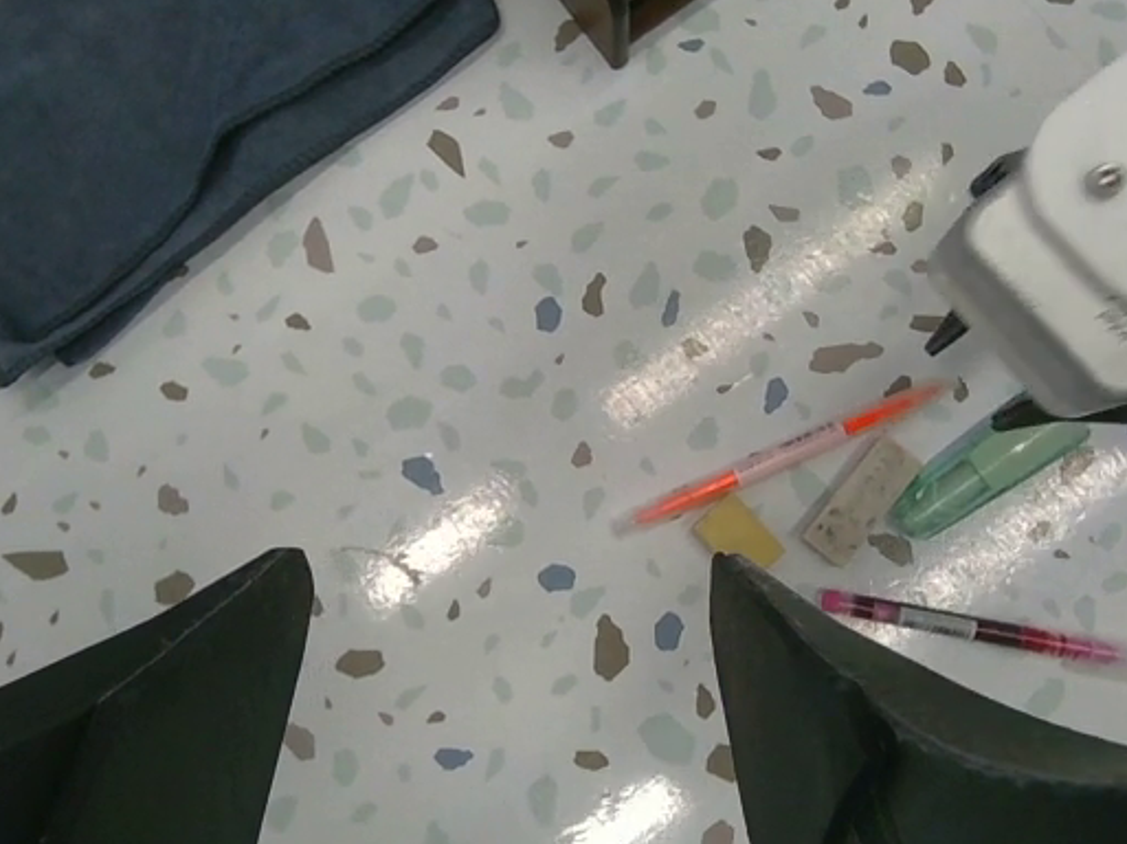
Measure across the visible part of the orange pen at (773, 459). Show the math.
Physical size ≈ 15.1 cm
Endpoints: (615, 527), (944, 386)
Size in pixels = √((944 − 615)² + (527 − 386)²) = 358 px
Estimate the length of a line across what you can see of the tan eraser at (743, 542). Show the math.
Physical size ≈ 3.2 cm
Endpoints: (710, 509), (767, 566)
Size in pixels = √((767 − 710)² + (566 − 509)²) = 81 px
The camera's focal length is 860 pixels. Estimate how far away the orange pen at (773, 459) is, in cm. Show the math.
Depth = focal length × physical size / size in pixels = 860 × 15.1 / 358 = 36.3 cm
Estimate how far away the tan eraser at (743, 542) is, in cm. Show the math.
Depth = focal length × physical size / size in pixels = 860 × 3.2 / 81 = 34.0 cm
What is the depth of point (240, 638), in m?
0.112
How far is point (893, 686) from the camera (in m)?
0.087
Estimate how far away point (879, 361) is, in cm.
36.3
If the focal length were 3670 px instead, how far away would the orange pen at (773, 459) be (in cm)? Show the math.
Depth = focal length × physical size / size in pixels = 3670 × 15.1 / 358 = 154.8 cm
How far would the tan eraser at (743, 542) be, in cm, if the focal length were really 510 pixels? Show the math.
Depth = focal length × physical size / size in pixels = 510 × 3.2 / 81 = 20.1 cm
